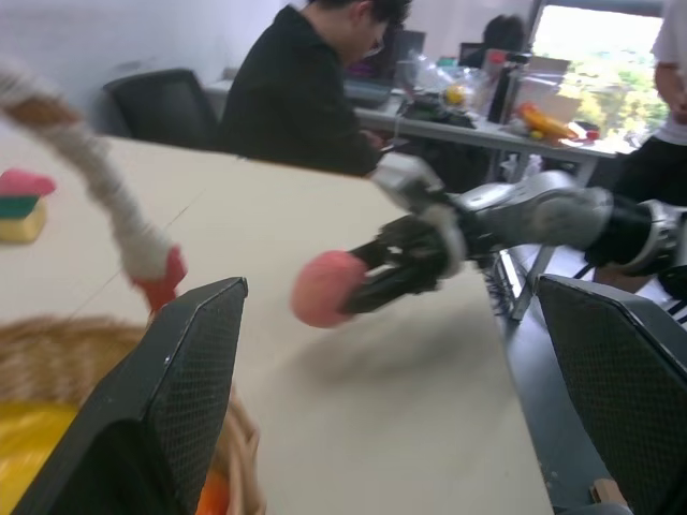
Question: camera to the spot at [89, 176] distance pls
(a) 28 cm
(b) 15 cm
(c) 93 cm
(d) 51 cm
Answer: (b)

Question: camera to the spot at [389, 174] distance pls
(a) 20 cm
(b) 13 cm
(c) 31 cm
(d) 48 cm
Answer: (c)

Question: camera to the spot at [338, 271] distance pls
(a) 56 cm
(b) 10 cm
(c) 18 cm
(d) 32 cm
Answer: (d)

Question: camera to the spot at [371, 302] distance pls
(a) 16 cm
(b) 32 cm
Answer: (b)

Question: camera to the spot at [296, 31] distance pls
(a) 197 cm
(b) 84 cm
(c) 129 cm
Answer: (b)

